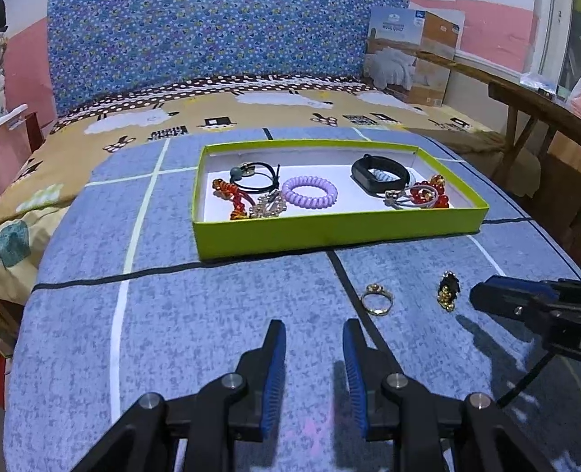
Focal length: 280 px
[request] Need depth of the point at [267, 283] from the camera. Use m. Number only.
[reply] 0.183
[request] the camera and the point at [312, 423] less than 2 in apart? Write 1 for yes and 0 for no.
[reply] 0
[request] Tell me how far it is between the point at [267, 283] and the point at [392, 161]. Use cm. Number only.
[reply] 20.8
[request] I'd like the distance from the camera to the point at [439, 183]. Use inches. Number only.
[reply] 10.5
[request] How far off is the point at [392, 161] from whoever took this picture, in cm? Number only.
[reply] 29.5
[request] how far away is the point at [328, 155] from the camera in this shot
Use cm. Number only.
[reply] 32.5
